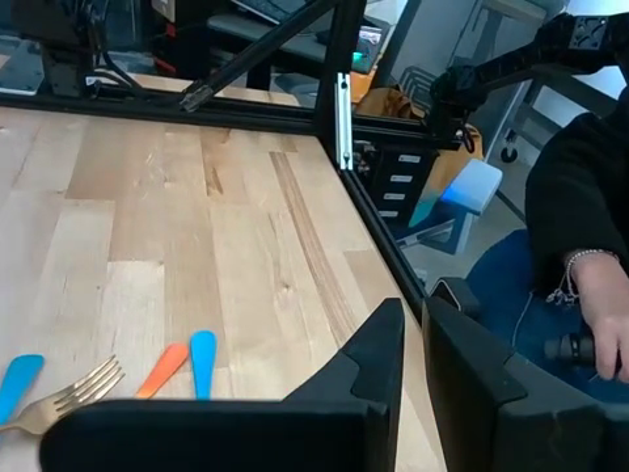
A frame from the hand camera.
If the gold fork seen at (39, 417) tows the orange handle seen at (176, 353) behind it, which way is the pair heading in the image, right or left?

left

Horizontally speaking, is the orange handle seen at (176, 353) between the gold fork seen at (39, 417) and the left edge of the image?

no

